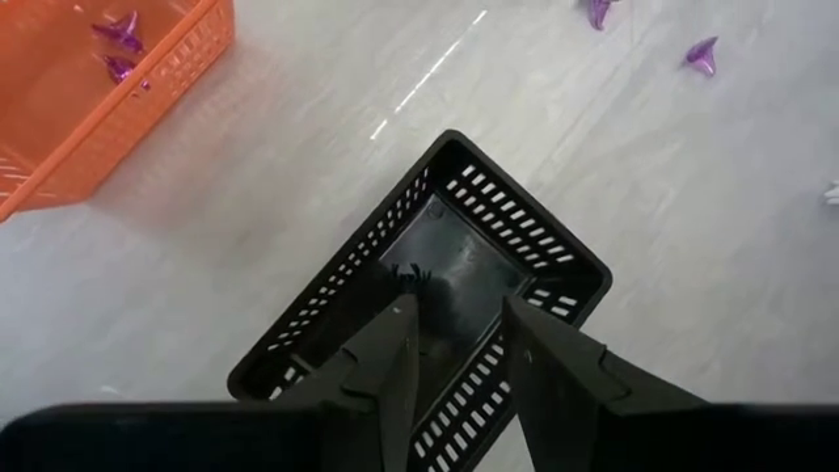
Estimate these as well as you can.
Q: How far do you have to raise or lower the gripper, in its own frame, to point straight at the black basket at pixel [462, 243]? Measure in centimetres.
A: The gripper should go 3 centimeters down.
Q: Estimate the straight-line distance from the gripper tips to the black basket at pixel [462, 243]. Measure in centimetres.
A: It measures 15 centimeters.
